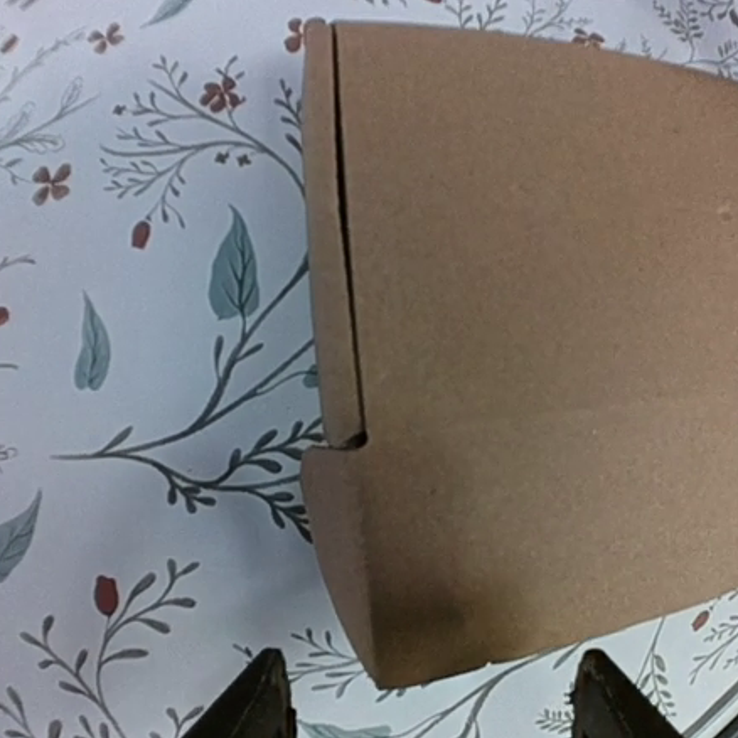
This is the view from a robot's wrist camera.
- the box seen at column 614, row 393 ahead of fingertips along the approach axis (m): 0.042
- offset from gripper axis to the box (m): right: 0.038, up: 0.037
